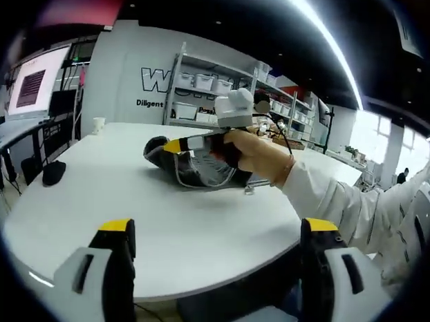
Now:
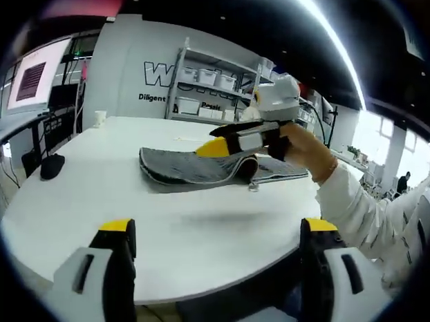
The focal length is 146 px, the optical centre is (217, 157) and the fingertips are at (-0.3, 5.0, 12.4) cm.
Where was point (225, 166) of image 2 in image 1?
[221, 171]
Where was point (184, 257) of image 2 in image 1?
[182, 255]
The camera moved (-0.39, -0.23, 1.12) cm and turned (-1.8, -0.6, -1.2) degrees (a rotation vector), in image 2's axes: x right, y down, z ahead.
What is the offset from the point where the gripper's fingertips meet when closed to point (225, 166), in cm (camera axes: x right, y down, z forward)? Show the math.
Match in image 1: (221, 171)
Lens distortion: small
With the camera's turn undone = (221, 171) rotated by (1.8, 0.6, 1.2) degrees = (222, 166)
Shift in x = 222 - 225 = -3 px, too small to triangulate
Depth: about 38.7 cm
Right of the camera: about 2.1 cm
Down from the camera: about 2.6 cm
Offset = (right, down, depth) - fingertips = (2.1, 2.6, 38.7) - (-0.3, 5.0, 12.4) = (2.4, -2.4, 26.3) cm
Between the fingers? no
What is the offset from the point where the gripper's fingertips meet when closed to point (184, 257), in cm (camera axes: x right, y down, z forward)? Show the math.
Match in image 1: (182, 255)
Lens distortion: too large to triangulate
Depth: about 14.3 cm
Right of the camera: about -4.0 cm
Down from the camera: about 12.1 cm
Offset = (right, down, depth) - fingertips = (-4.0, 12.1, 14.3) - (-0.3, 5.0, 12.4) = (-3.7, 7.1, 1.9) cm
Between the fingers? no
